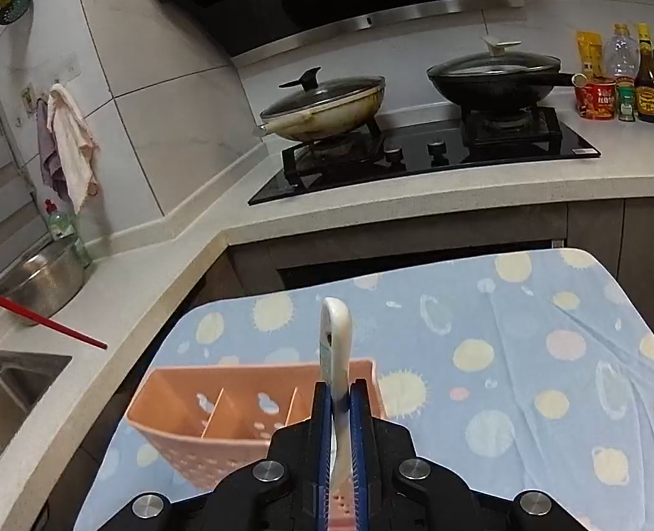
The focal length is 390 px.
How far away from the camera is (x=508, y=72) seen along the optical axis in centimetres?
64.6

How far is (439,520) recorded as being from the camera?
5.7 cm

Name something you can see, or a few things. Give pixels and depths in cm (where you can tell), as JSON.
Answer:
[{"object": "blue patterned cloth", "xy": [528, 379], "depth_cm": 34.1}, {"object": "pink holder", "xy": [214, 417], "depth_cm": 27.1}, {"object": "white spoon", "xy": [337, 335]}]

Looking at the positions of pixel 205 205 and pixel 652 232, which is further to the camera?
pixel 205 205

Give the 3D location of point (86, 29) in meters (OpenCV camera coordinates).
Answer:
(-0.518, -0.520, 0.601)

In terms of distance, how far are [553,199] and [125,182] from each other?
876 mm

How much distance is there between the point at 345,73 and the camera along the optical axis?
1101 mm

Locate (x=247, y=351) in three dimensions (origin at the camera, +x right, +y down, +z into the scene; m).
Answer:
(-0.108, 0.114, 0.509)

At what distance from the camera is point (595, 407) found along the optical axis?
284 mm

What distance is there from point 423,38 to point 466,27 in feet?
0.44

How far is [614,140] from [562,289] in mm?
507

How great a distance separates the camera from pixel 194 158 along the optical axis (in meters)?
0.94

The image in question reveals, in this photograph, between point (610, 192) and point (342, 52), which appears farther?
point (342, 52)

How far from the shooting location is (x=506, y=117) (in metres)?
0.79

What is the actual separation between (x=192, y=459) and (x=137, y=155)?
71.5 cm

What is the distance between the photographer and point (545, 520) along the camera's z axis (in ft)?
0.17

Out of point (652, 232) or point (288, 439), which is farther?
point (652, 232)

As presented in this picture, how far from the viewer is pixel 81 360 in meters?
0.51
